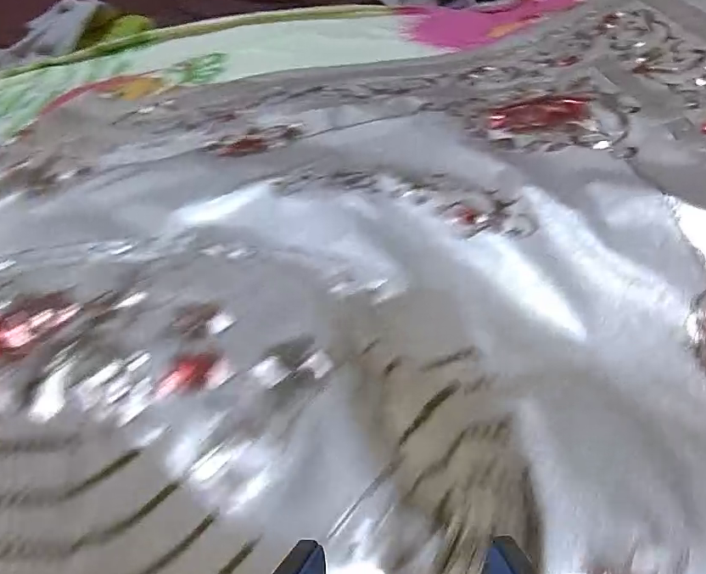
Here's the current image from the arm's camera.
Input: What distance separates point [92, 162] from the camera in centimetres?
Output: 60.6 centimeters
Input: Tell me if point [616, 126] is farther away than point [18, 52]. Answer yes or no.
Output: no
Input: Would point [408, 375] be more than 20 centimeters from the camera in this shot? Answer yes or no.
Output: yes
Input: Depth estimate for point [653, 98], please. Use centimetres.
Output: 48.9 centimeters
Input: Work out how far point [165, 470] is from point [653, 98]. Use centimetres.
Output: 47.6 centimeters
